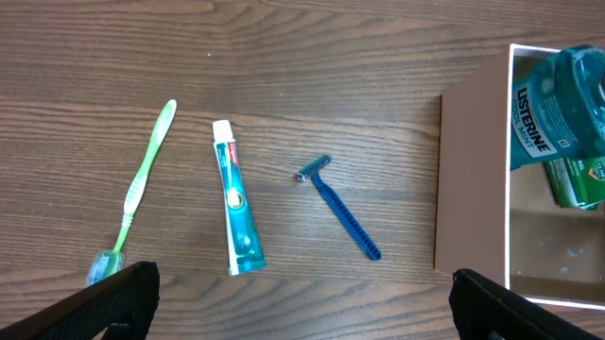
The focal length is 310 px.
My camera shows the bottle at <558, 105>; should I move up or down in this frame to point straight at it?
up

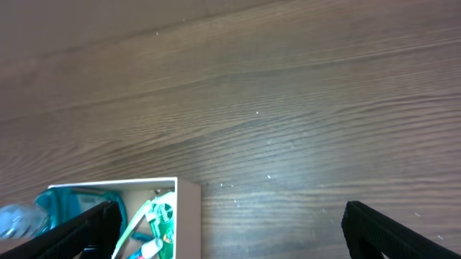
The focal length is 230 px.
My camera shows the bottle at <24, 219>; should I move up or down in this frame to point straight at it?
down

